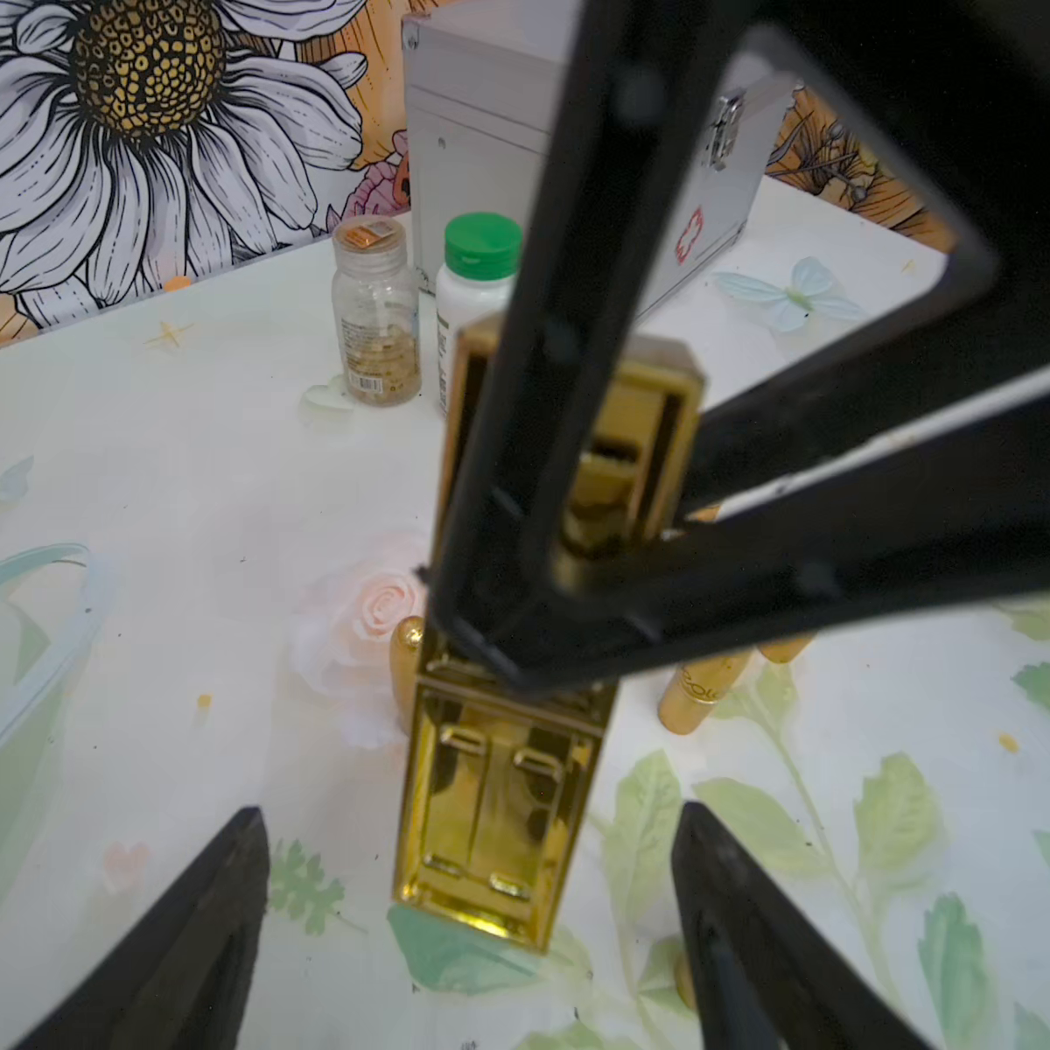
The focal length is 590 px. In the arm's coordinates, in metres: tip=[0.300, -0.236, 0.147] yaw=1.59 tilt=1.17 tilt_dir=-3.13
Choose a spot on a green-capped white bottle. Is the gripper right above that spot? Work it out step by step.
Green-capped white bottle: pixel (477, 262)
Where the gripper would land: (467, 946)
Offset right in the image ≈ 0.001 m
Offset up in the image ≈ 0.256 m
Image right, in the arm's axes = (cos(yaw), sin(yaw)) = (cos(1.59), sin(1.59)) = (-0.019, 1.000)
Image up, in the arm's axes = (-sin(yaw), cos(yaw)) = (-1.000, -0.019)
Move = offset right × image right + offset up × image up = 0.001 × (-0.019, 1.000) + 0.256 × (-1.000, -0.019) = (-0.256, -0.004) m
Target = tip + move = (0.300, -0.236) + (-0.256, -0.004) = (0.044, -0.240) m
Distance to move = √((-0.256)² + (-0.004)²) = 0.256 m
Lined up (within 0.02 m)? 0.256 ≥ 0.02, so no
